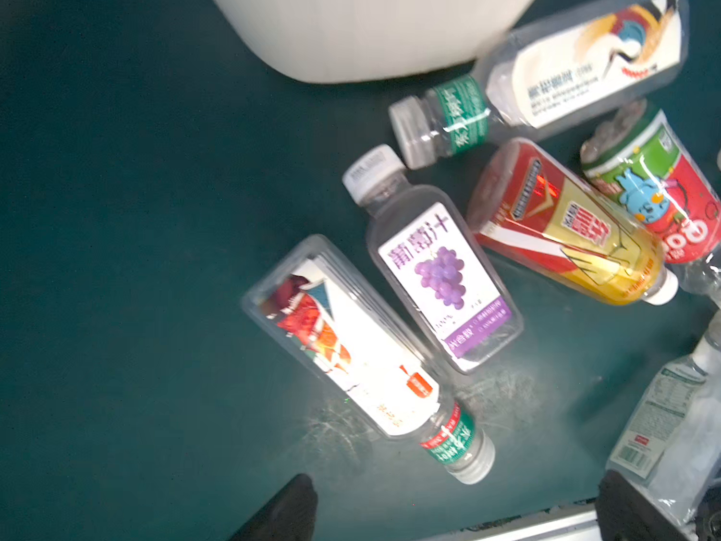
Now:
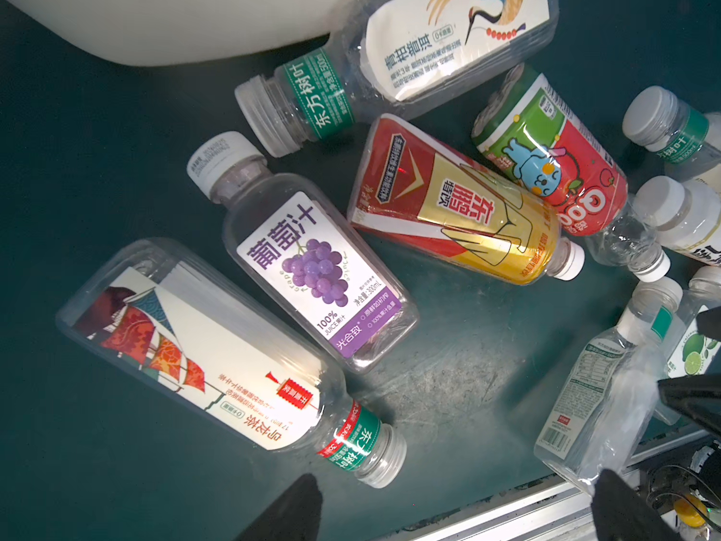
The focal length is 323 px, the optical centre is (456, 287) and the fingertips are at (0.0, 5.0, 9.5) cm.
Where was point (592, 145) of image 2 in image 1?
[700, 179]
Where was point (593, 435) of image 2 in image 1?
[673, 458]
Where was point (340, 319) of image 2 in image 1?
[455, 321]
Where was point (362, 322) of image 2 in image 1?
[474, 326]
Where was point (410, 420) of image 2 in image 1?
[491, 423]
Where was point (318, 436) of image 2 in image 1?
[428, 428]
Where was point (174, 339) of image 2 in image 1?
[333, 326]
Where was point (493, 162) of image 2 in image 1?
[599, 187]
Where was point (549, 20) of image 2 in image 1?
[677, 62]
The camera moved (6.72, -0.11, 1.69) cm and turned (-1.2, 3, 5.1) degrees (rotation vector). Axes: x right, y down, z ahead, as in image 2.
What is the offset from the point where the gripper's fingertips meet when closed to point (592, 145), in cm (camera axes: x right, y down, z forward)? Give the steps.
Same point in image 1: (700, 179)
Lens distortion: small
Corrected for the turn = (700, 179) rotated by (1.2, -3, -5.1) degrees = (666, 156)
Disparity in x = 666 - 592 = 74 px
Pixels from centre = 666 - 456 = 210 px
Depth = (focal length * move right - pixels from centre * move ahead) / disparity = (323 * 6.72 - 210 * 1.69) / 74 = (2170.56 - 354.9) / 74 = 1815.66 / 74 = 24.5 cm
Right of the camera ≈ 10.4 cm
Down from the camera ≈ -10.2 cm
Offset = (right, down, depth) - fingertips = (10.4, -10.2, 24.5) - (0.0, 5.0, 9.5) = (10.4, -15.2, 15.0) cm
Is that point where the fingertips would close? no
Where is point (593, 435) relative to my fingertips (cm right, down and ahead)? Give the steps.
Same point in image 1: (673, 458)
Lens distortion: small
Corrected for the turn = (673, 458) rotated by (1.2, -3, -5.1) degrees = (661, 426)
Disparity in x = 661 - 593 = 68 px
Pixels from centre = 661 - 456 = 205 px
Depth = (focal length * move right - pixels from centre * move ahead) / disparity = (323 * 6.72 - 205 * 1.69) / 68 = (2170.56 - 346.45) / 68 = 1824.11 / 68 = 26.8 cm
Right of the camera ≈ 11.4 cm
Down from the camera ≈ 11.4 cm
Offset = (right, down, depth) - fingertips = (11.4, 11.4, 26.8) - (0.0, 5.0, 9.5) = (11.4, 6.4, 17.3) cm
Is that point where the fingertips would close? no
